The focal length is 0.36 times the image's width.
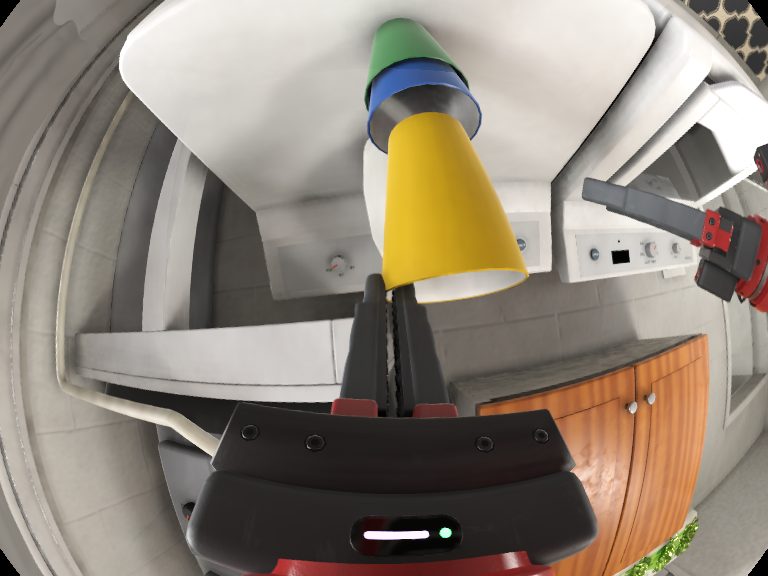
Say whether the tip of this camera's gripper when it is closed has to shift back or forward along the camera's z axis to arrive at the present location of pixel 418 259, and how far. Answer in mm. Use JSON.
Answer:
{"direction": "back", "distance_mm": 37}

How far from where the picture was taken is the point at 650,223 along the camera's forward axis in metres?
0.174

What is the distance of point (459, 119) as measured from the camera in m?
0.208

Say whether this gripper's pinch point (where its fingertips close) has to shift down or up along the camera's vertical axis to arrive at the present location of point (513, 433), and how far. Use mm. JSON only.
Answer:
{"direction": "down", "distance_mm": 35}

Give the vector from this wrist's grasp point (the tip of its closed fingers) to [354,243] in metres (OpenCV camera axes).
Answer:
(-0.066, -0.094, 0.420)

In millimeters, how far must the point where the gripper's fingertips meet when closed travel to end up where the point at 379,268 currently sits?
433

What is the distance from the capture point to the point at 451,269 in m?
0.122

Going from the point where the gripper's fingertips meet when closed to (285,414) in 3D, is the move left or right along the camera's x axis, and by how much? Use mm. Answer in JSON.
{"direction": "left", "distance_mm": 26}

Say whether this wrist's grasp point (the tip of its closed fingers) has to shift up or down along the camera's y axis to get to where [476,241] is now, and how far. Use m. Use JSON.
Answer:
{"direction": "up", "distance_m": 0.021}

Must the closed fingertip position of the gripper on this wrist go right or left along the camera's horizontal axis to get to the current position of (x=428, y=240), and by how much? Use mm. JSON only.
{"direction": "right", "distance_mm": 18}

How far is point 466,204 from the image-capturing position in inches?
5.20

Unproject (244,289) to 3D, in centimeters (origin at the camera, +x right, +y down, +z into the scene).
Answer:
(-49.5, 0.5, 90.9)

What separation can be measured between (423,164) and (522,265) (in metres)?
0.077

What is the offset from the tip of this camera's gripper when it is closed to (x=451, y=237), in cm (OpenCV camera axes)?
(2.9, -2.3, -4.1)

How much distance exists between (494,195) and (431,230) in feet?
0.162

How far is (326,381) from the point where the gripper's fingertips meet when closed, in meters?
0.167

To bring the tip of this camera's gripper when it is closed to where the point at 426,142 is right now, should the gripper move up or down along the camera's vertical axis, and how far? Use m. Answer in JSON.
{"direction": "up", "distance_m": 0.086}

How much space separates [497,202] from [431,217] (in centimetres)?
4.4

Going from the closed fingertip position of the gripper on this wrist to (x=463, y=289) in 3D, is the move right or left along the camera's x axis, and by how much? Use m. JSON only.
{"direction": "right", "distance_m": 0.056}

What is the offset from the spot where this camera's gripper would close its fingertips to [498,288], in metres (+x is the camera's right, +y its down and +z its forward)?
(0.077, 0.001, 0.016)
